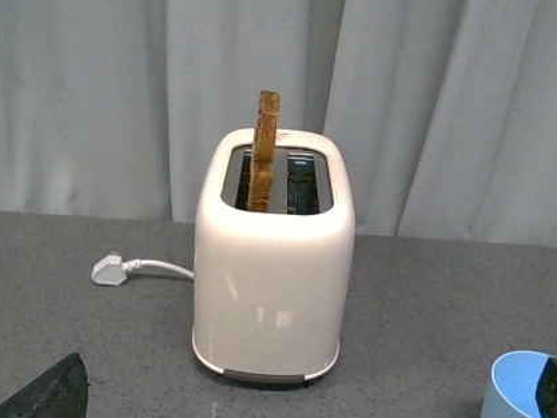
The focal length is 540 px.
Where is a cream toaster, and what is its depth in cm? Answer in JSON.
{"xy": [274, 262], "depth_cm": 39.9}
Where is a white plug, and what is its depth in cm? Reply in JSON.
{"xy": [110, 270], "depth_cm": 58.3}
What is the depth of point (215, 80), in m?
0.617
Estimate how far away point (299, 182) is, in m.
0.518
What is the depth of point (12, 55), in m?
0.624
